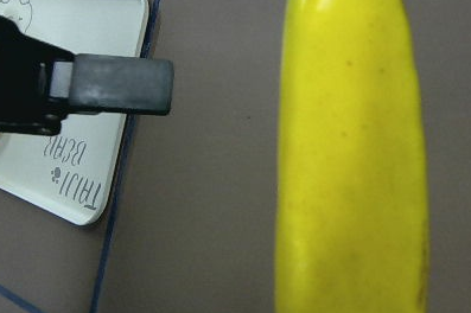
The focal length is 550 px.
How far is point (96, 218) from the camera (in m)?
0.584
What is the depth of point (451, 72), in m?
0.388
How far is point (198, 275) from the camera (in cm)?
49.5
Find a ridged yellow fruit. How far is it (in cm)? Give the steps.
Position in the image: (352, 193)
Edges: (279, 155), (425, 155)
Size in pixels = 425 - 279 = 146 px
Actual size: about 3.3 cm
Depth = focal length * actual size / size in pixels = 550 * 3.3 / 146 = 12.4 cm
